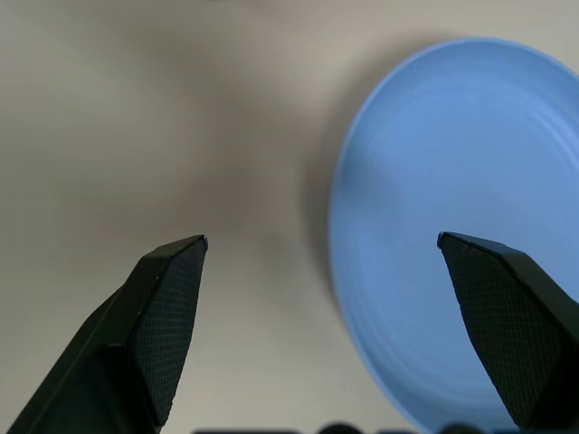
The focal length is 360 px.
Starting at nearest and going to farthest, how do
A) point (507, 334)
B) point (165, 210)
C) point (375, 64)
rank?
point (507, 334)
point (165, 210)
point (375, 64)

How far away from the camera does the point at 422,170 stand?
0.591 ft

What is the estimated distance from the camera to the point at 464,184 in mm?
189

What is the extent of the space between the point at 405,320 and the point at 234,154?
0.109m

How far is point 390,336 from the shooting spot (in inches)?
6.34

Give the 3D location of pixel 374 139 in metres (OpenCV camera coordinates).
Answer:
(0.043, -0.037, 0.171)

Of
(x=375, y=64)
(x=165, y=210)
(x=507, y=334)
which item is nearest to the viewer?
(x=507, y=334)

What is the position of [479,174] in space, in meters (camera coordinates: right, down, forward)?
(0.105, -0.024, 0.193)

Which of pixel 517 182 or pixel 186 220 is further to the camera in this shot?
pixel 517 182

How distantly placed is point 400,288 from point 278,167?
8.0cm

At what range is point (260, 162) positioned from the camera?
0.522 feet

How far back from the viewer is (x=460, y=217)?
0.608 ft

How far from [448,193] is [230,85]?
0.398ft

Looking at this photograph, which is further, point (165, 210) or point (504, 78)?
point (504, 78)

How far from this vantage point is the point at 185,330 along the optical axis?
0.279 feet

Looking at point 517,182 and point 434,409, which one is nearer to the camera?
point 434,409

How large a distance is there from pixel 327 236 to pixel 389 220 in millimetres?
33

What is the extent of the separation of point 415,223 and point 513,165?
0.077 metres

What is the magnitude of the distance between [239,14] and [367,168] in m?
0.094

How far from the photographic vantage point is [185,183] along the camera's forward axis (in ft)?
0.488

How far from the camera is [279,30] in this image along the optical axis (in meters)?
0.170

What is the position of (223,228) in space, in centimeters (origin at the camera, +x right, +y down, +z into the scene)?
(-2.6, 0.4, 14.9)

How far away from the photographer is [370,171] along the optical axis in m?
0.169
